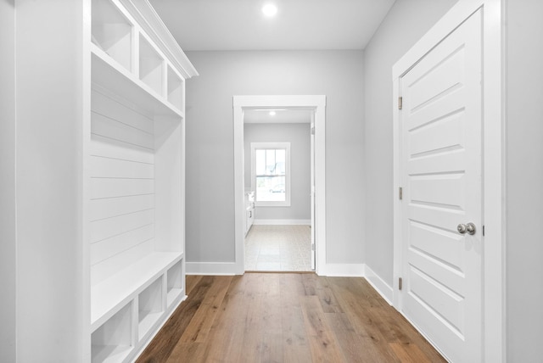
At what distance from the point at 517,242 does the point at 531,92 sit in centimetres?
64

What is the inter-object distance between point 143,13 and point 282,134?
221 inches

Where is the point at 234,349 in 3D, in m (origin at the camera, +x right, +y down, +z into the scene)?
(-0.24, 1.08, 1.82)

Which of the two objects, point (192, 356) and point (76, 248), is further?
point (192, 356)

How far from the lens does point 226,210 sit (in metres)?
3.29

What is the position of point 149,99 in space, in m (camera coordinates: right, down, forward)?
(-0.87, -0.58, 2.02)

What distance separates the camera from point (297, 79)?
329 cm

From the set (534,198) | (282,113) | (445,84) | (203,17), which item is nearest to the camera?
(534,198)

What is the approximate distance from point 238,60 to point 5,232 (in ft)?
9.01

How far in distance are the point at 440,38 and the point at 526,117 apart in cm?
82

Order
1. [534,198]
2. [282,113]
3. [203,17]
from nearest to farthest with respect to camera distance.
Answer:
[534,198] < [203,17] < [282,113]

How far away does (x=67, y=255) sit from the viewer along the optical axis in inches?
49.2

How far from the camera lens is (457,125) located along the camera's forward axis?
63.6 inches

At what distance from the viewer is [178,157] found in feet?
8.32

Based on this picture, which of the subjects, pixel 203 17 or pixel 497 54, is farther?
pixel 203 17

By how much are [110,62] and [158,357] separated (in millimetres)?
1724

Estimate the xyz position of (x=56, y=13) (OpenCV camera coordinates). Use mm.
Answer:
(-945, -736, 1245)

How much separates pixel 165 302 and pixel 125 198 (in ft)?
2.80

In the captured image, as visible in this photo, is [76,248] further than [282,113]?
No

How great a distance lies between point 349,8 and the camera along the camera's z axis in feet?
8.43

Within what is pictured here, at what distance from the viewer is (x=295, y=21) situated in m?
2.75

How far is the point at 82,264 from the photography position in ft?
4.16

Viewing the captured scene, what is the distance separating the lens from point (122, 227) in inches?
81.0
